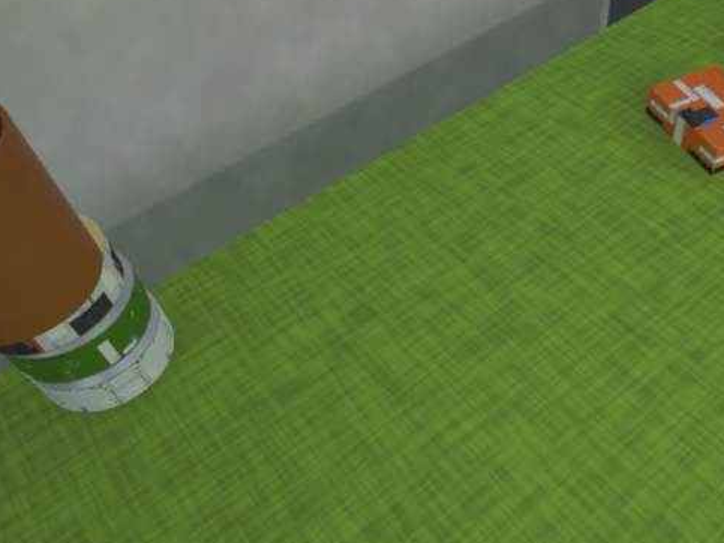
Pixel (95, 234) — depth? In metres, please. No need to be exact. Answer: ~0.43 m
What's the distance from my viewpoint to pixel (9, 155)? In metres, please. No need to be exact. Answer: ~0.34 m
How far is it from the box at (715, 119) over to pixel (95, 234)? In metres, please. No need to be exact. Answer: ~0.44 m
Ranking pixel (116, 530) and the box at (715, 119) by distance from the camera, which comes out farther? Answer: the box at (715, 119)
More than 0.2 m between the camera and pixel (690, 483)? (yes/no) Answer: yes
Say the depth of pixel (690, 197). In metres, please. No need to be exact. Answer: ~0.51 m
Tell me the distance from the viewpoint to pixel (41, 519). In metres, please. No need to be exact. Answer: ~0.43 m
